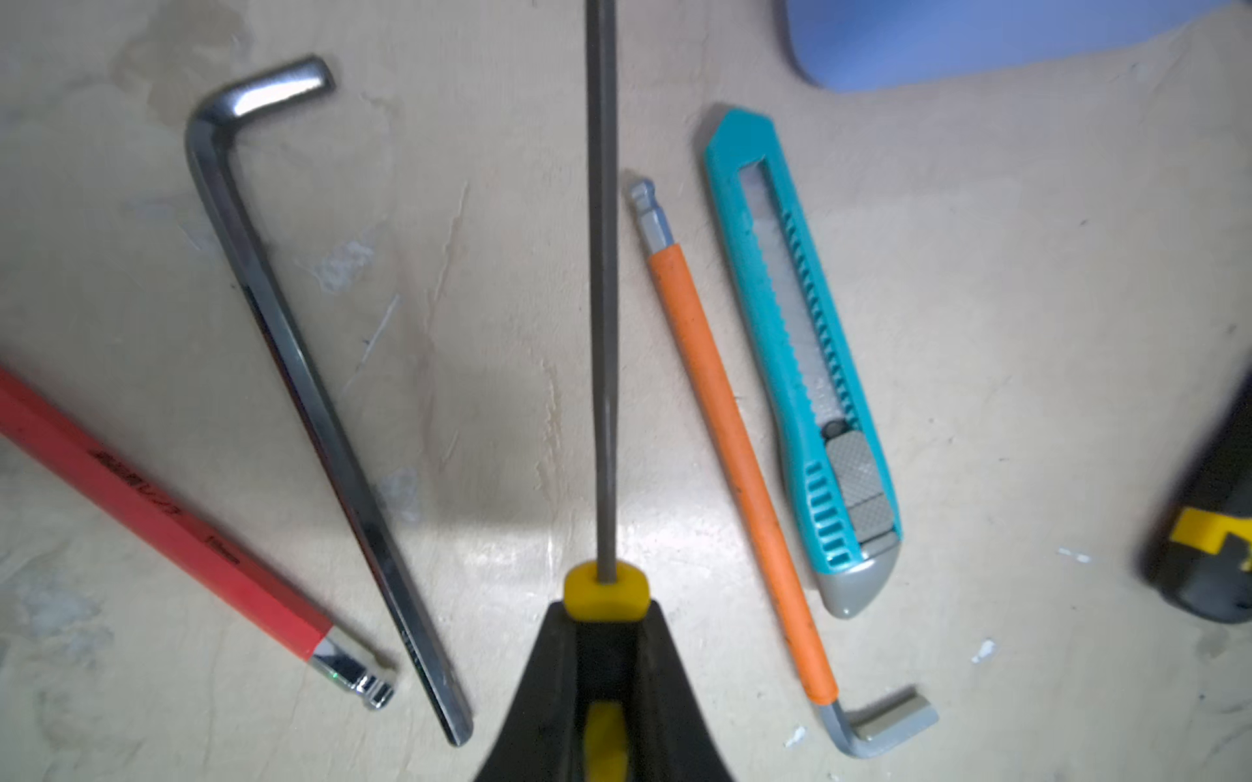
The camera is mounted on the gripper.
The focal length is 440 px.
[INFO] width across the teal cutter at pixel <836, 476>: 0.03 m.
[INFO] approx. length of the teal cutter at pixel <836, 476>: 0.16 m.
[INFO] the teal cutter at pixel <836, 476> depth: 0.14 m.
